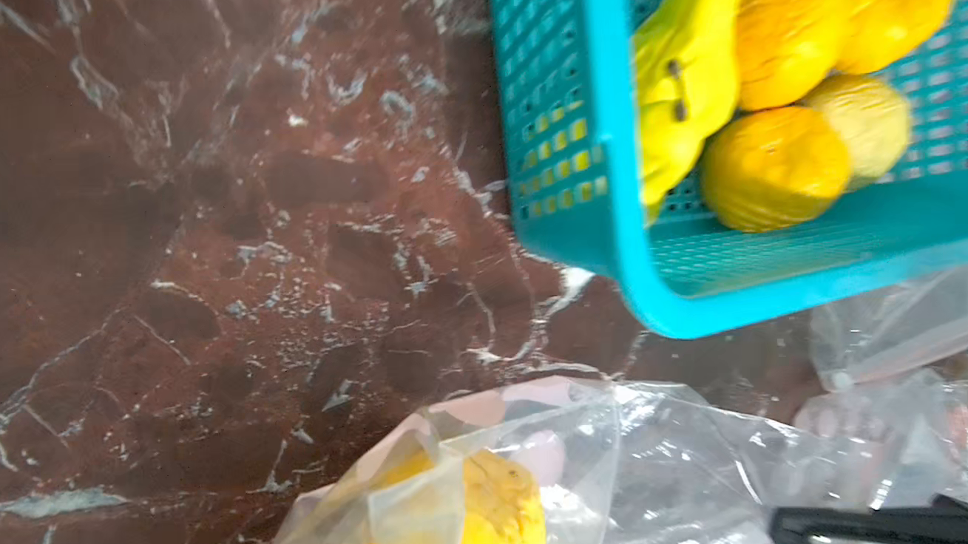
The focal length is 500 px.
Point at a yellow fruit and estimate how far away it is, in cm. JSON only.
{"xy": [776, 159], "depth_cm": 28.0}
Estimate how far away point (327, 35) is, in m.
0.214
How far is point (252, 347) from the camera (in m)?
0.205
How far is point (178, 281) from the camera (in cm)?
19.2
